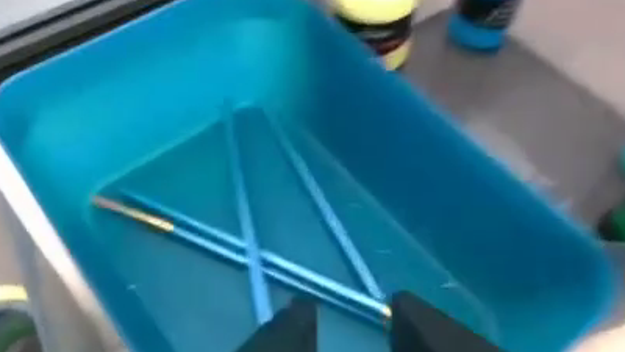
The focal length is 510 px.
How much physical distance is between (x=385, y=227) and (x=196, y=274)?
0.083m

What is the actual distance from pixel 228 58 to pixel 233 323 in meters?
0.109

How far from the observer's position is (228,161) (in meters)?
0.239

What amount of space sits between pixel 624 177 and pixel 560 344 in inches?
4.95

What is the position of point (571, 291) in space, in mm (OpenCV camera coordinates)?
(79, 35, 153)

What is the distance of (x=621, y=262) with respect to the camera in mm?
147

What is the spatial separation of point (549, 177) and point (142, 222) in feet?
0.612

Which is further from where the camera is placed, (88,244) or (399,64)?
(399,64)

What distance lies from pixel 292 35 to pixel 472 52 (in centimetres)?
11.6

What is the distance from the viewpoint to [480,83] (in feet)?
0.885

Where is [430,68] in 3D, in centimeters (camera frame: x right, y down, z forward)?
(6.2, -5.7, 27.5)

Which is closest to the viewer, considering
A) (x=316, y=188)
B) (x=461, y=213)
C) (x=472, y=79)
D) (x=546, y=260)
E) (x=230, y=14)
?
(x=546, y=260)

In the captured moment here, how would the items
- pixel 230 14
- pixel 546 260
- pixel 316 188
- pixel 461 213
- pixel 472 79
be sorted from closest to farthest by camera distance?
pixel 546 260 → pixel 461 213 → pixel 230 14 → pixel 316 188 → pixel 472 79

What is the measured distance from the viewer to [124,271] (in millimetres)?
208

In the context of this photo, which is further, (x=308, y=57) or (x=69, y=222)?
(x=308, y=57)

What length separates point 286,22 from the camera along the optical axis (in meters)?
0.211

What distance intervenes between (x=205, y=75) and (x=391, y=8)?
0.082m

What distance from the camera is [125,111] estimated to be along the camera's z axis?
8.20 inches

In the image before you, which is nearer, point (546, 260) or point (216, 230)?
point (546, 260)

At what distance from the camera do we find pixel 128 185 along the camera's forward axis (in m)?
0.227

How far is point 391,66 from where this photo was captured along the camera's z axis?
217 mm

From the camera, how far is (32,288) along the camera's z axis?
13.9cm

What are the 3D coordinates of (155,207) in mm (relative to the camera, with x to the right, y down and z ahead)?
(-69, 14, 222)
